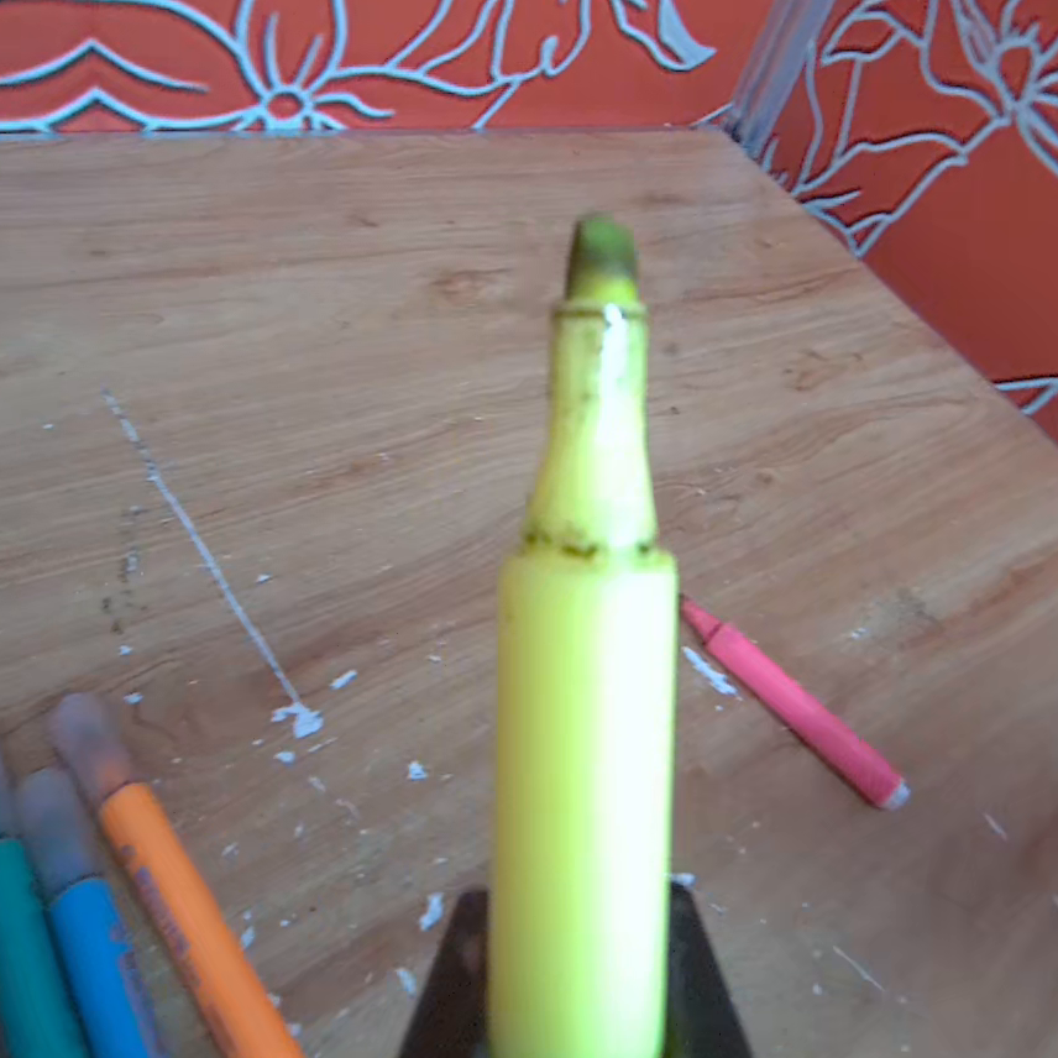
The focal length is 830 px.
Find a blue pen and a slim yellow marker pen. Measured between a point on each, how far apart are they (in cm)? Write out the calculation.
Blue pen: at (85, 922), depth ~ 23.3 cm
Slim yellow marker pen: at (588, 576), depth ~ 6.6 cm
Gap in the image plane ~ 17.6 cm
Depth gap = 23.3 - 6.6 = 16.7 cm
Distance = sqrt(gap in the image plane**2 + depth gap**2) = sqrt(17.6**2 + 16.7**2) = 24.3 cm
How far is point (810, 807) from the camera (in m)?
0.34
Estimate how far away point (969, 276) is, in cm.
70.1
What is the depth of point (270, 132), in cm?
57.6
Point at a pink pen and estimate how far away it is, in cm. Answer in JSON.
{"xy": [827, 737], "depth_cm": 35.7}
